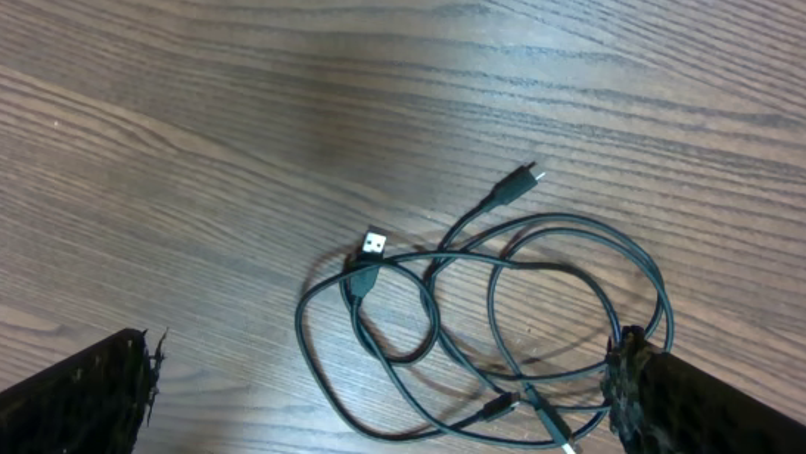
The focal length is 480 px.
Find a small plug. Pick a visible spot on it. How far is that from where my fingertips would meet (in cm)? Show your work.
Where the fingertips would meet: at (381, 359), depth ≈ 9.5 cm
Small plug: at (370, 254), depth ≈ 29.6 cm
Ahead = object depth - fingertip depth = 29.6 - 9.5 = 20.1 cm
Right of the fingertips ≈ -0.9 cm
Down from the fingertips ≈ 0.6 cm
Straight-line distance = √(ahead² + right² + down²) = √(20.1² + (-0.9)² + 0.6²) = 20.1 cm
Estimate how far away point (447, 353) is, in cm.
31.2
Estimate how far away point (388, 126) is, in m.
0.278
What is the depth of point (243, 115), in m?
0.280
